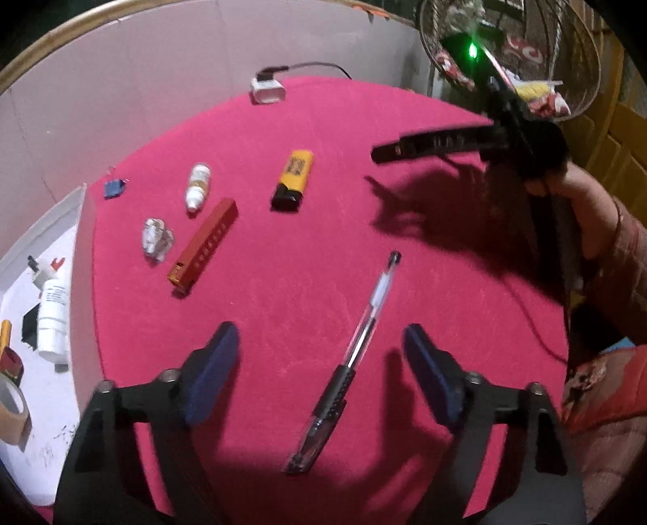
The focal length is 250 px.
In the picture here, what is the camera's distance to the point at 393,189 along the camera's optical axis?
211 millimetres

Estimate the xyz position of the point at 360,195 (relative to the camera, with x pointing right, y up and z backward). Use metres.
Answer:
(0.035, 0.059, -0.205)

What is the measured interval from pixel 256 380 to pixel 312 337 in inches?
1.55

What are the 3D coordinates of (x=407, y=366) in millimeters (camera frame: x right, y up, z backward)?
(48, -56, -123)

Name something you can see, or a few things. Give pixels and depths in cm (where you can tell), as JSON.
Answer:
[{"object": "white box", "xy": [81, 250]}, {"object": "crumpled foil scrap", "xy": [157, 238], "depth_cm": 15.8}, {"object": "white power strip", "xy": [269, 91], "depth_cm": 34.9}, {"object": "small dropper bottle", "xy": [198, 188], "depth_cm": 19.0}, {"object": "yellow lighter", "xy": [294, 180], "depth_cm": 19.6}, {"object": "white bottle", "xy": [53, 311]}]

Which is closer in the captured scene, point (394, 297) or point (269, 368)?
point (269, 368)

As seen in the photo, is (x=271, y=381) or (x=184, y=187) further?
(x=184, y=187)

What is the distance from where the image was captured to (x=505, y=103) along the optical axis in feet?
0.326

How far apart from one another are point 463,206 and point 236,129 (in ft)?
0.983

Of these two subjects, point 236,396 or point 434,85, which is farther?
point 434,85

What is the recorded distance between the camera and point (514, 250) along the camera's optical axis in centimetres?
17.0

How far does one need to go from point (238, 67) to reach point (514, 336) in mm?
593

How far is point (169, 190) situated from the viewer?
0.716 feet

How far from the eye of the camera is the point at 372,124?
298 mm

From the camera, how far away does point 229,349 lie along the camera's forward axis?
0.095 m

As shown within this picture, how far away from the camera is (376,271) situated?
0.160 meters

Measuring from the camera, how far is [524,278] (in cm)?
15.3

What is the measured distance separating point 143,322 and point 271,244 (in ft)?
0.353
